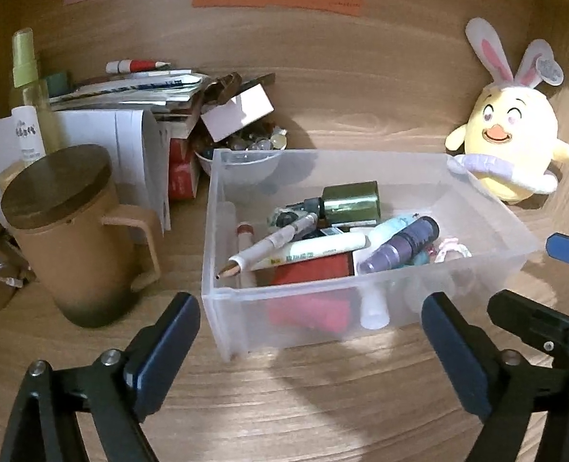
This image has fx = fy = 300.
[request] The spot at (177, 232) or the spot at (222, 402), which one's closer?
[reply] the spot at (222, 402)
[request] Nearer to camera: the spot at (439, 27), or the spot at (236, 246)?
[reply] the spot at (236, 246)
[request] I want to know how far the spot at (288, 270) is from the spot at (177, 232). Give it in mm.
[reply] 134 millimetres
